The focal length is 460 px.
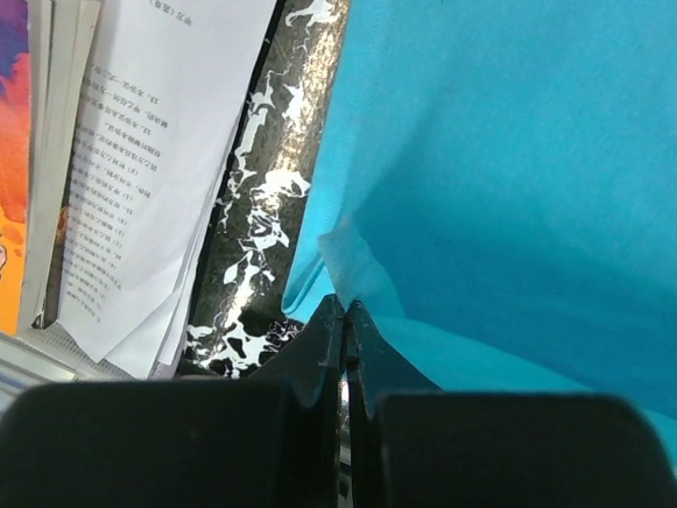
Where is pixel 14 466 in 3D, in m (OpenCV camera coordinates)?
(-0.021, 0.014, 0.031)

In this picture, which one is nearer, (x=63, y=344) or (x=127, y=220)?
(x=127, y=220)

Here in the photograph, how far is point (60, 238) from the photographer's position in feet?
0.863

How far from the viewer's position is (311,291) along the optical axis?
250 mm

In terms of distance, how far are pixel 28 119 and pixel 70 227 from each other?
0.298 feet

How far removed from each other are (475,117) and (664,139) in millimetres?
77

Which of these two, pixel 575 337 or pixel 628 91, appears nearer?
pixel 628 91

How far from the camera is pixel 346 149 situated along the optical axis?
0.209 m

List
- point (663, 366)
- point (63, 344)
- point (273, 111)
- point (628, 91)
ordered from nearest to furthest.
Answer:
point (628, 91) → point (273, 111) → point (663, 366) → point (63, 344)

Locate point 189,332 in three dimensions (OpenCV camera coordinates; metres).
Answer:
(-0.095, 0.050, 0.291)

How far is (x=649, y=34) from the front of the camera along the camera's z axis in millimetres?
163

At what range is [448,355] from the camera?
253mm

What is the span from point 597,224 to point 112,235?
251mm

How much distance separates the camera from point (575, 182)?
0.196 meters

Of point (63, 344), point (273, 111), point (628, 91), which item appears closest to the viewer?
point (628, 91)

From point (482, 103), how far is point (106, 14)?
0.547 feet

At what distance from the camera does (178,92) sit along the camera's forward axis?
20.8 cm

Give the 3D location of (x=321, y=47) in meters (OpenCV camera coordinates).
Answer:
(-0.007, -0.087, 0.190)

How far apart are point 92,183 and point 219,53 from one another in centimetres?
10.6

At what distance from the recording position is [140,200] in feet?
0.791

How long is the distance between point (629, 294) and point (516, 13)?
142 millimetres

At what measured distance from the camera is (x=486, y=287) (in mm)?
231
